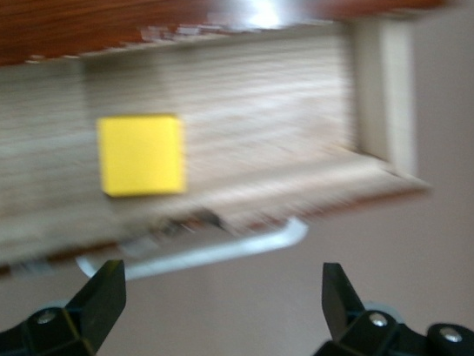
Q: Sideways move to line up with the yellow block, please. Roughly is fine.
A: 6 cm left
